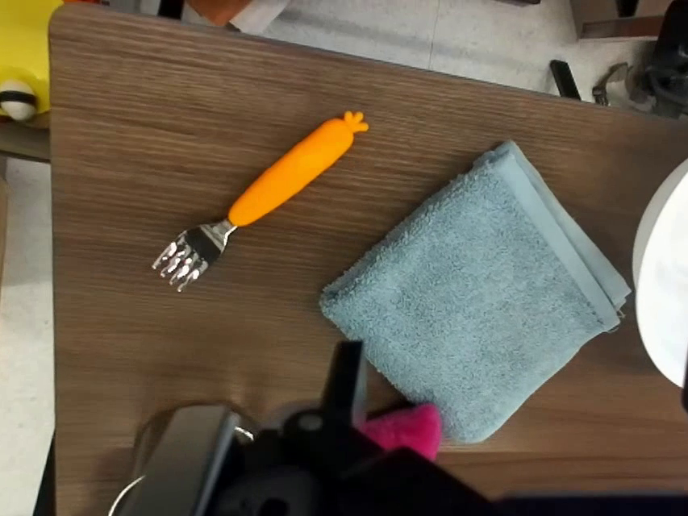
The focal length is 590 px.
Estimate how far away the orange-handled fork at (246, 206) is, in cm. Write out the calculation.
True size ≈ 15.7 cm
Edge pixels: (164, 277), (358, 112)
Size in the image = √((358 - 164)² + (277 - 112)²) = 255 px
Depth = focal length · true size / size in the image = 590 · 15.7 / 255 = 36.3 cm
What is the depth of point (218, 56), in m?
0.334
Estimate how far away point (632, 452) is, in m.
0.543
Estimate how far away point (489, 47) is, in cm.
110.6
